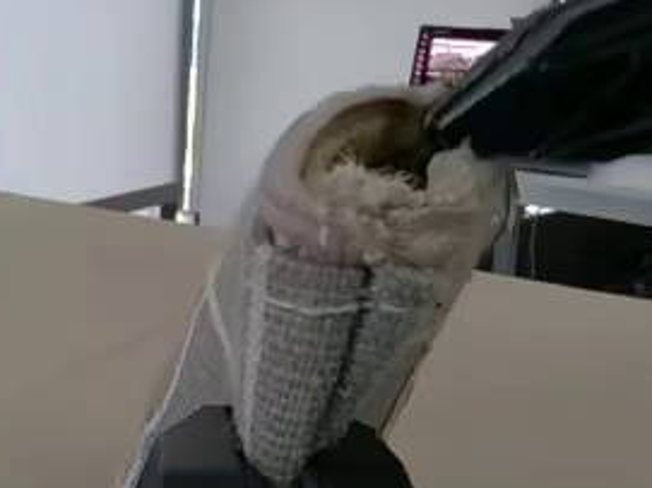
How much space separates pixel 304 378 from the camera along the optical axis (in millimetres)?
75

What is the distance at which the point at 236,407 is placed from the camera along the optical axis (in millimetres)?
78

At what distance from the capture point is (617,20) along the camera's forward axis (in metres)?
0.149

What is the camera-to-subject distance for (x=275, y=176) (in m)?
0.078

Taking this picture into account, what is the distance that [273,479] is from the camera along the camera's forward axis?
3.00 inches

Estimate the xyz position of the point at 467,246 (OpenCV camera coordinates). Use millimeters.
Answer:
(11, 0, 78)

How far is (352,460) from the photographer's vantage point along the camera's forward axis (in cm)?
7.6

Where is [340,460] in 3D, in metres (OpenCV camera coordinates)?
(0.001, 0.017, 0.076)

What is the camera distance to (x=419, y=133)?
95 millimetres

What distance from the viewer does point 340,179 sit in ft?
0.256

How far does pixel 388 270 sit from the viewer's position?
0.074 metres

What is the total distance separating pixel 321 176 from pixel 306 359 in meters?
0.015

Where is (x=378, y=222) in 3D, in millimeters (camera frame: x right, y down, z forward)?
(4, -1, 74)
